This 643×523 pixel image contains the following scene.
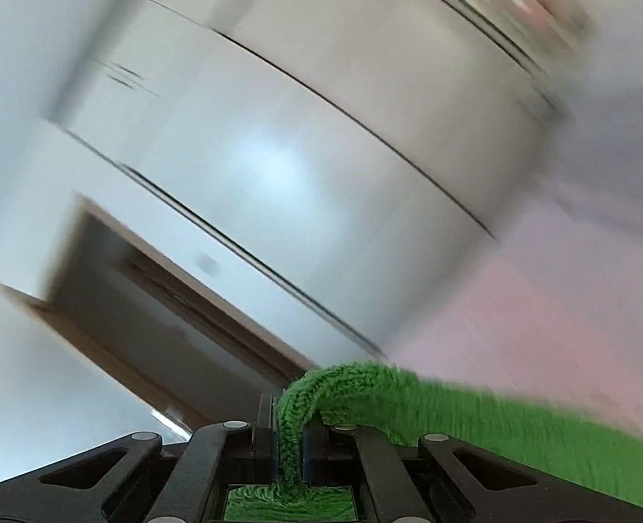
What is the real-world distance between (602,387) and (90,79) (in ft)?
7.624

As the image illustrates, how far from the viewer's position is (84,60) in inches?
69.34

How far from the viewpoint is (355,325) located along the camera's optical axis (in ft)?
6.608

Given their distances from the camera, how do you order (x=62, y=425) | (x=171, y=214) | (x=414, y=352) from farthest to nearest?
(x=171, y=214)
(x=62, y=425)
(x=414, y=352)

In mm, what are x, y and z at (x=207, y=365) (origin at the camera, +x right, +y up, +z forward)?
(-769, -692, 2715)

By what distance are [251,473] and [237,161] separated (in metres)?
1.889

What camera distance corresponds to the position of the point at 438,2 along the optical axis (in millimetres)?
1577

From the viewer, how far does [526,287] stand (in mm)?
849

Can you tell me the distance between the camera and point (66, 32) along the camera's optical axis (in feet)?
5.158

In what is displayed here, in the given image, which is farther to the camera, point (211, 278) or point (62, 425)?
point (211, 278)

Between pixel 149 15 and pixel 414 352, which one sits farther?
pixel 149 15

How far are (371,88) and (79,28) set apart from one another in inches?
57.24

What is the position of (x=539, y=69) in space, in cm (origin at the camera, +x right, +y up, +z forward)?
(91.1, 83.1, 146.9)

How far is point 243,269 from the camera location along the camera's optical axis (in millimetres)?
1985

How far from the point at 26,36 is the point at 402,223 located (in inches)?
76.75

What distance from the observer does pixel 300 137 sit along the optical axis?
1822 millimetres

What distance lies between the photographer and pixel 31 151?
1814 mm

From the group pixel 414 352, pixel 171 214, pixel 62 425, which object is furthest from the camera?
pixel 171 214

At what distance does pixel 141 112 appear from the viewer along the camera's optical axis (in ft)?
5.990

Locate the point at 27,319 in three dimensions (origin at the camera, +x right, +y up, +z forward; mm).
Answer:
(-1553, -257, 1831)

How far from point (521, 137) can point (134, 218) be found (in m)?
1.856

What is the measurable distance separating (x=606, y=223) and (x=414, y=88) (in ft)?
3.980

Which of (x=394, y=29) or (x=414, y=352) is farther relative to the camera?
(x=394, y=29)
